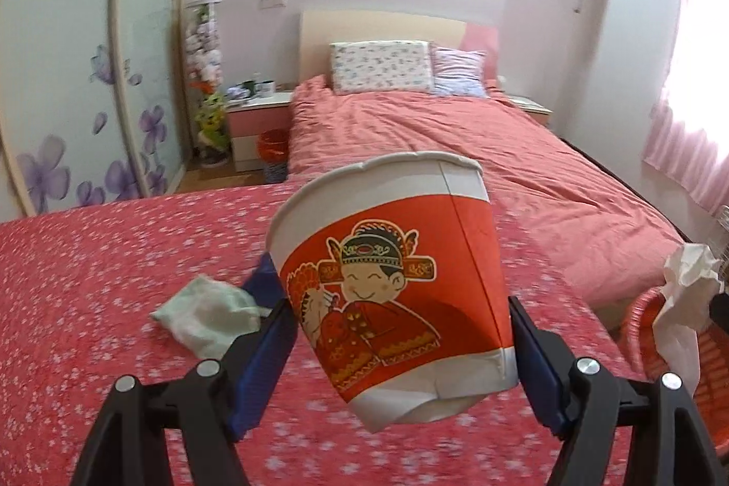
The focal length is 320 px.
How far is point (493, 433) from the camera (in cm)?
19.5
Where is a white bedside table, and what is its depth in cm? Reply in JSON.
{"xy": [257, 100], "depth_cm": 172.1}
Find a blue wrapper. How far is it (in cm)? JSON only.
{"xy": [262, 279], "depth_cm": 25.5}
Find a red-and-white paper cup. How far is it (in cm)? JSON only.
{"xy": [397, 295], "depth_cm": 8.7}
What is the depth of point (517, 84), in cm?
247.0
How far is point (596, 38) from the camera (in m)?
2.237
